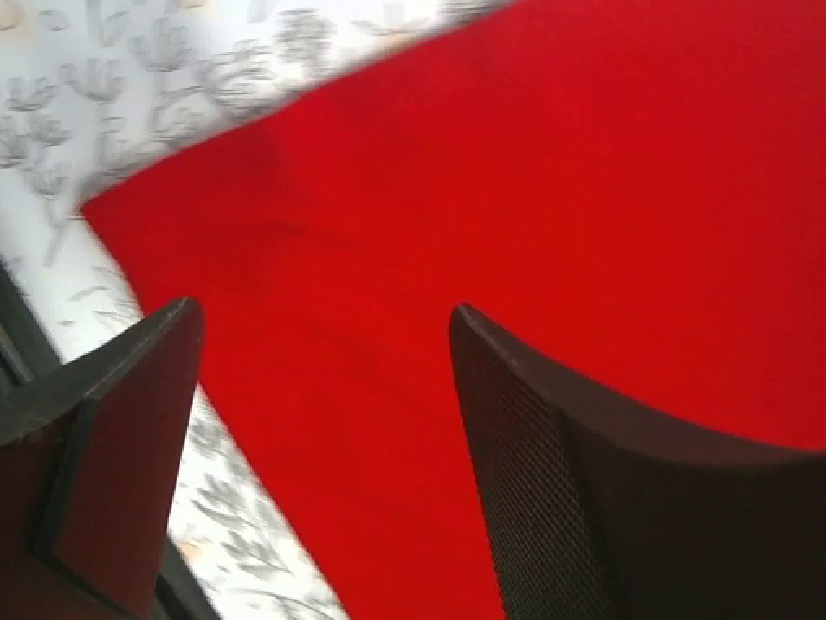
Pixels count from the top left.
> In this image, is the cloth at (615, 165) less than 0.22 m from the tips of the fingers?
yes
